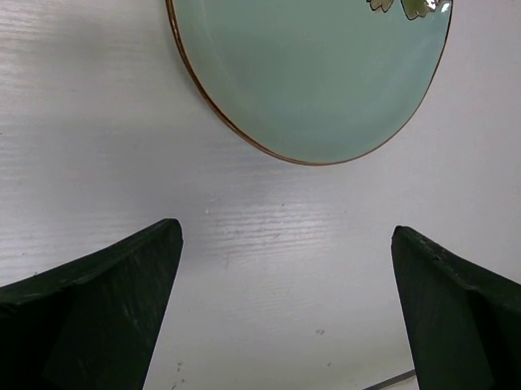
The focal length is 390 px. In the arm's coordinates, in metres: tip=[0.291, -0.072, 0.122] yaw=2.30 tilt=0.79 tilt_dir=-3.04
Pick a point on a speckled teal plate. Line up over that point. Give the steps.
Speckled teal plate: pixel (316, 76)
Spot straight below the gripper: (201, 173)
Offset right in the image ≈ 0.080 m
Offset up in the image ≈ 0.058 m
Image right, in the arm's axes = (cos(yaw), sin(yaw)) = (cos(2.30), sin(2.30)) = (-0.666, 0.746)
Image up, in the arm's axes = (-sin(yaw), cos(yaw)) = (-0.746, -0.666)
Move = offset right × image right + offset up × image up = 0.080 × (-0.666, 0.746) + 0.058 × (-0.746, -0.666) = (-0.097, 0.021) m
Target = tip + move = (0.291, -0.072) + (-0.097, 0.021) = (0.194, -0.051) m
Length of the move = √((-0.097)² + 0.021²) = 0.099 m
Lined up already (within 0.02 m)? 0.099 ≥ 0.02, so no
